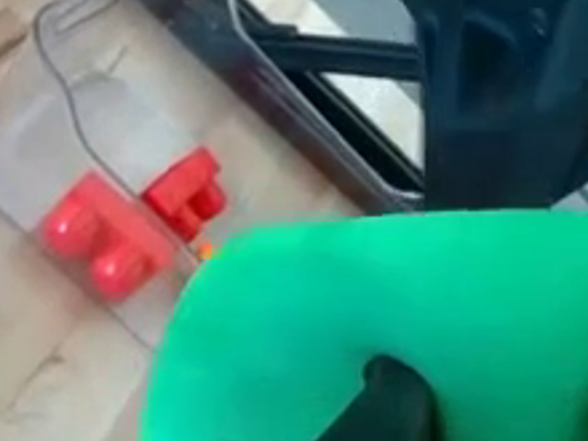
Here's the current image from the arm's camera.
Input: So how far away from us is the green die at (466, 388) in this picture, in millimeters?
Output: I'd estimate 93 mm.
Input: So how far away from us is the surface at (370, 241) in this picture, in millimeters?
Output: I'd estimate 105 mm.
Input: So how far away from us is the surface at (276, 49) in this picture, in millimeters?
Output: I'd estimate 624 mm.
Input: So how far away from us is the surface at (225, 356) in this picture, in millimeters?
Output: I'd estimate 119 mm.
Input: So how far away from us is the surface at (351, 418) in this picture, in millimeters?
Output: I'd estimate 85 mm.
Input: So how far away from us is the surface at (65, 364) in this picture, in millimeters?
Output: I'd estimate 454 mm.
